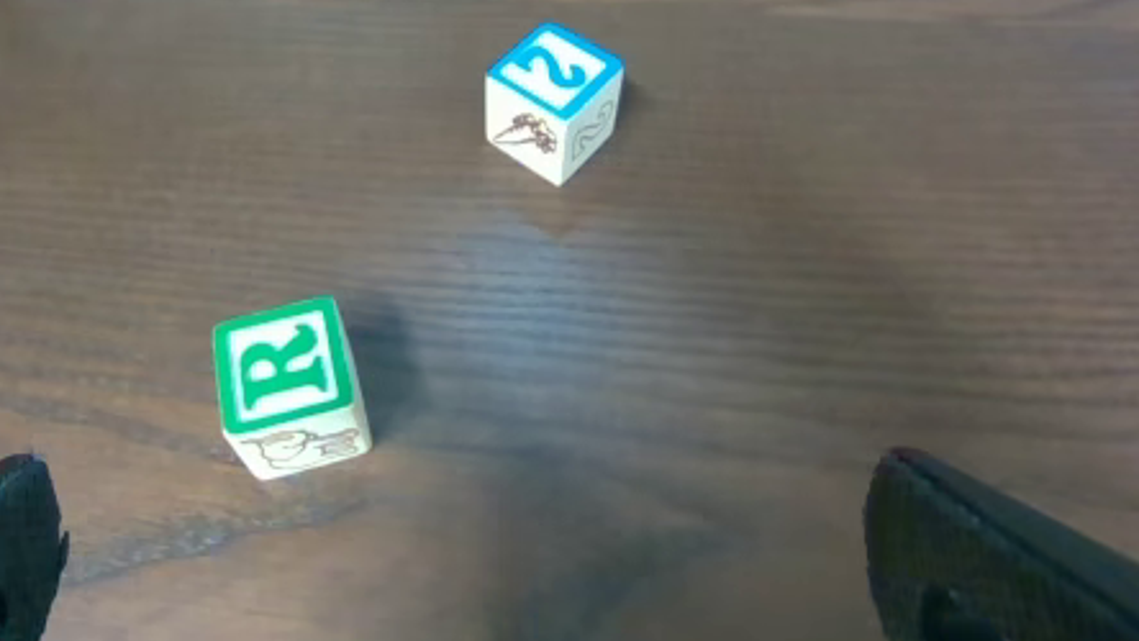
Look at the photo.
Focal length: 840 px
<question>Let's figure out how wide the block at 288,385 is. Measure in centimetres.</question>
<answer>~3.0 cm</answer>
